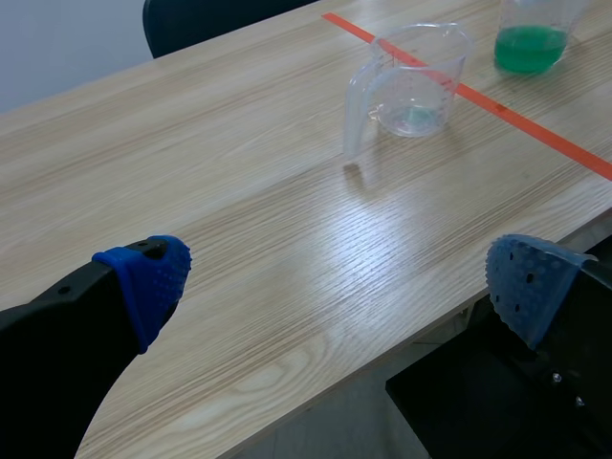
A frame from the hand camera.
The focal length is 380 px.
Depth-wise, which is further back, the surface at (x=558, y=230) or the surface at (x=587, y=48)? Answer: surface at (x=587, y=48)
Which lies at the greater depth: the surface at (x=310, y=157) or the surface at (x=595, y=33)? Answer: surface at (x=595, y=33)
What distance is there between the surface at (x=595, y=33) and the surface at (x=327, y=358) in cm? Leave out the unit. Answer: 55.5
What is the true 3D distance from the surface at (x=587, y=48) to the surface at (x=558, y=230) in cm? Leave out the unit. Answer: 32.2
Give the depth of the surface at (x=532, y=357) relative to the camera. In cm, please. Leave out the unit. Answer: 47.2
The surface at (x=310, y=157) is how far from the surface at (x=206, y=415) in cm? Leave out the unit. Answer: 26.6
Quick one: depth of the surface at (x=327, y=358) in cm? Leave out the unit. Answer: 26.5
